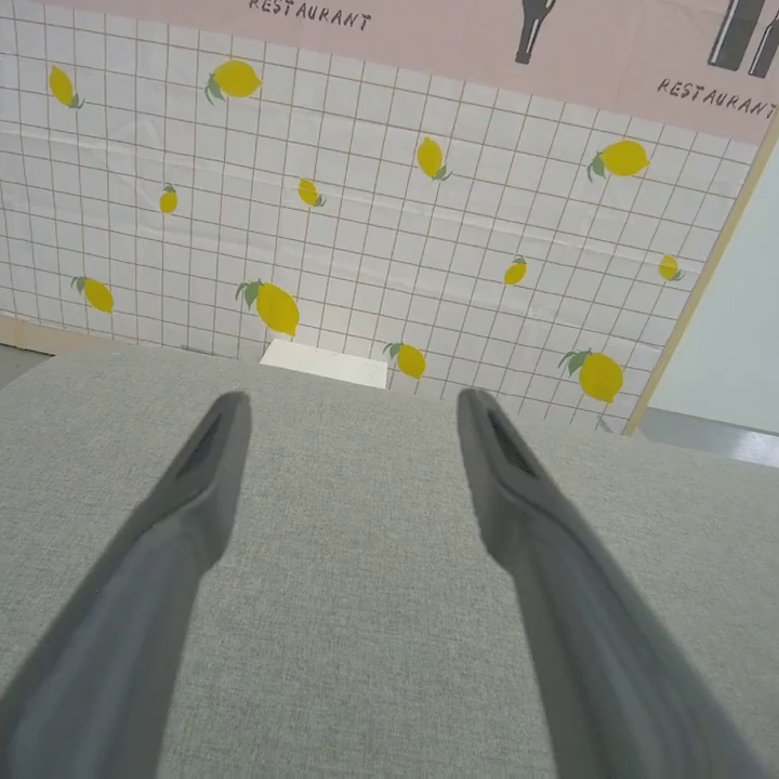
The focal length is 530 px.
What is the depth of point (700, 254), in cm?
83.3
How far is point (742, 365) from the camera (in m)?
1.092
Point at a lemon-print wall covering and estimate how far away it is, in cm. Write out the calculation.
Location: (447, 225)
Edges: (301, 342), (357, 60)
Size in the image = √((357 - 301)² + (342 - 60)²) = 288 px
Actual size ≈ 46.7 cm
Distance from the camera = focal length · actual size / size in the image = 530 · 46.7 / 288 = 85.9 cm
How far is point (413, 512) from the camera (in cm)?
32.0
